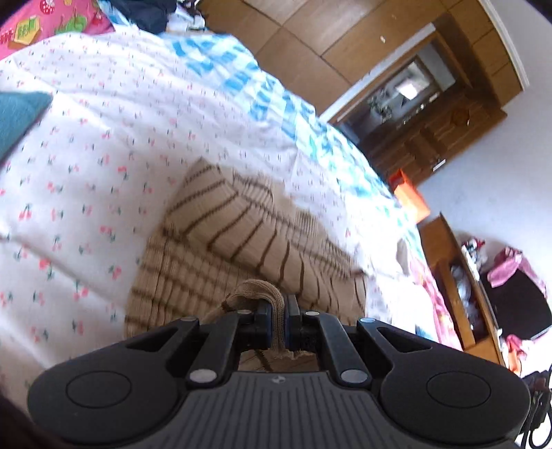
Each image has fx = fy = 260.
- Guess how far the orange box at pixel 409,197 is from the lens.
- 124 centimetres.
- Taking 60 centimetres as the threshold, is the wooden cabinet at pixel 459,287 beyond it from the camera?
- Yes.
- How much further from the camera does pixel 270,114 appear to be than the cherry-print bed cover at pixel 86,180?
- 47 centimetres.
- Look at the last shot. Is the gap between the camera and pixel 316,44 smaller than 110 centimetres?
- No.
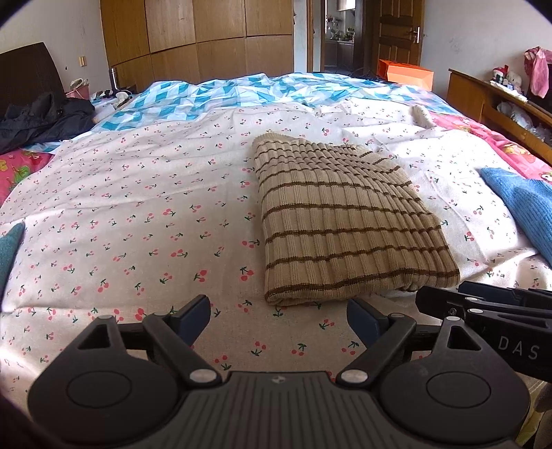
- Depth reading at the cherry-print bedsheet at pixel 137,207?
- 32 centimetres.
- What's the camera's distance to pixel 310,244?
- 22 centimetres.
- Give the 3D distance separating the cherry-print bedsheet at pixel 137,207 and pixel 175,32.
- 216 centimetres.
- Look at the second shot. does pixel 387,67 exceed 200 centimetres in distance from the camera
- No.
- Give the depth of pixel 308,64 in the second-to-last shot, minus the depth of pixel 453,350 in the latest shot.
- 177 centimetres.
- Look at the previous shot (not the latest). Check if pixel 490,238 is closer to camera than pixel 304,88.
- Yes.
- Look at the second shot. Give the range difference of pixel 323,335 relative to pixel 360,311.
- 7 centimetres.
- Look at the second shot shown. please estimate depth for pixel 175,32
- 150 centimetres.
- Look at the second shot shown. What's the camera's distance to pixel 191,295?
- 21 centimetres.
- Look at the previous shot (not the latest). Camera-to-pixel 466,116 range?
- 205 centimetres.
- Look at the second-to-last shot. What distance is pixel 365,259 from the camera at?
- 53 centimetres.
